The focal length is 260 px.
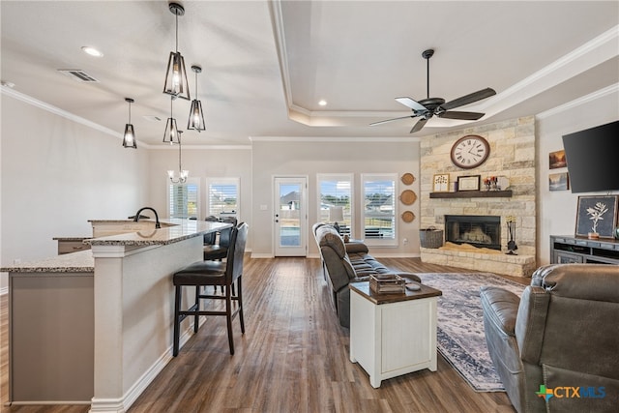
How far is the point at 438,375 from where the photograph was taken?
77.4 inches

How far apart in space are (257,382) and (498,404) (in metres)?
1.63

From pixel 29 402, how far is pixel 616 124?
21.7 feet

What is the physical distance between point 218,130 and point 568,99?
635 centimetres

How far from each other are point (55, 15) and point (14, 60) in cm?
139

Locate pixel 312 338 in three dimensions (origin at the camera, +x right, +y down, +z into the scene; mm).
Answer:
(33, 1297, 2533)

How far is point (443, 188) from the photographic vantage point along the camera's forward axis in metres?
5.85

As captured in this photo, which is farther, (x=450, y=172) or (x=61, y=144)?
(x=450, y=172)

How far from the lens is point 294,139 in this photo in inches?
247

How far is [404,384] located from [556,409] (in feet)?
2.74

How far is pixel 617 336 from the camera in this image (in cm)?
122

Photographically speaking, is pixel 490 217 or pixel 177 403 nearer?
pixel 177 403

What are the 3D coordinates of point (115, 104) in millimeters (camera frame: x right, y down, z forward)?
(-3248, -1701, 4305)

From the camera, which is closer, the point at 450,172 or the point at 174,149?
the point at 450,172

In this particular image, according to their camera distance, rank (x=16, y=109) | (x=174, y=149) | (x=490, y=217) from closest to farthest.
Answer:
(x=16, y=109) → (x=490, y=217) → (x=174, y=149)

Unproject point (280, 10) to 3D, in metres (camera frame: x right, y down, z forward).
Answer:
(-0.27, -1.84, 2.40)

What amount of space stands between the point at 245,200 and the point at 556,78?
6.54 m

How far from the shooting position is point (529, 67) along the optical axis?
142 inches

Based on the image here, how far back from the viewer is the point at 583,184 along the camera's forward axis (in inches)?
151

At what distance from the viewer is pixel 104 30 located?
242 centimetres

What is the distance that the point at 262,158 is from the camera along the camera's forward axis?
6.30 metres

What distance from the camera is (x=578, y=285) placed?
1.20 metres

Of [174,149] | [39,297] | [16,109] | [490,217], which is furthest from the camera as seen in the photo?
[174,149]
